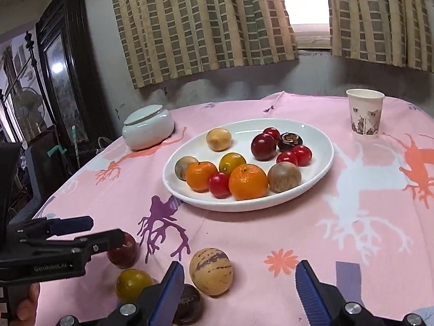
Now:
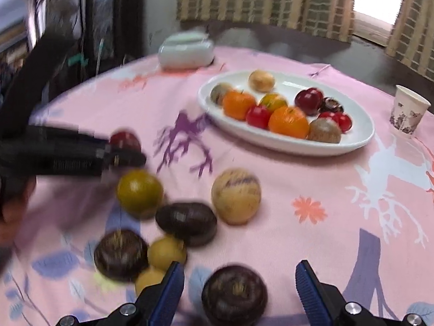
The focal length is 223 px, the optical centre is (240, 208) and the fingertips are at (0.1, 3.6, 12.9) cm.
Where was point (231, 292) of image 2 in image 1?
out of view
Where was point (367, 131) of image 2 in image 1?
[328, 155]
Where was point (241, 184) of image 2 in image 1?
[209, 263]
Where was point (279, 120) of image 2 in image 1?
[237, 182]
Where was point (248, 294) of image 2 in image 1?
out of view
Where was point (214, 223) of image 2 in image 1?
[197, 300]
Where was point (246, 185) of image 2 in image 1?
[213, 264]
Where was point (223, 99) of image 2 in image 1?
[185, 174]
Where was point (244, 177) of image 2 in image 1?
[211, 256]
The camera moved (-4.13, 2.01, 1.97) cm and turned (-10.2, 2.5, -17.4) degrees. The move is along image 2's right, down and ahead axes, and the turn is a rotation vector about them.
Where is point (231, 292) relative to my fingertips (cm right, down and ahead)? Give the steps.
Match in image 1: out of view, so can't triangulate
Estimated depth ≈ 12.6 cm
Right of the camera ≈ -0.5 cm
Down from the camera ≈ 5.0 cm
From the fingertips = (right, down, depth) − fingertips = (-0.5, 5.0, 12.6) − (0.1, 3.6, 12.9) = (-0.6, 1.4, -0.3) cm
Between the fingers? maybe
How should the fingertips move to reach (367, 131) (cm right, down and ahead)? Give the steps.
Match in image 1: (328, 155)
Lens distortion: too large to triangulate
Estimated depth ≈ 25.5 cm
Right of the camera ≈ 17.1 cm
Down from the camera ≈ -10.4 cm
From the fingertips = (right, down, depth) − fingertips = (17.1, -10.4, 25.5) − (0.1, 3.6, 12.9) = (17.0, -14.0, 12.6) cm
Between the fingers? no
